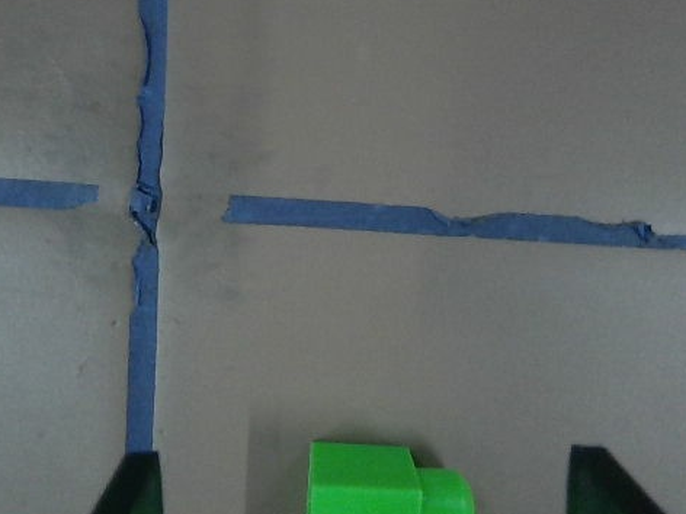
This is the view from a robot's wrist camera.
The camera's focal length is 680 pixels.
- Work out how far the spot at column 230, row 305 is from the camera's viewpoint. Answer in cm. Leave out the unit.
= 24.7
- the depth at the spot at column 191, row 339 (cm)? Leave out the unit.
= 24.9
- Would you say the spot at column 419, row 105 sits under 50 centimetres away from the camera?
= yes
- distance camera the spot at column 167, row 158
Answer in cm. Leave out the unit.
= 23.5
- How far is the spot at column 606, row 188 from me, looking through this camera (cm)? Leave out the unit.
= 24.5
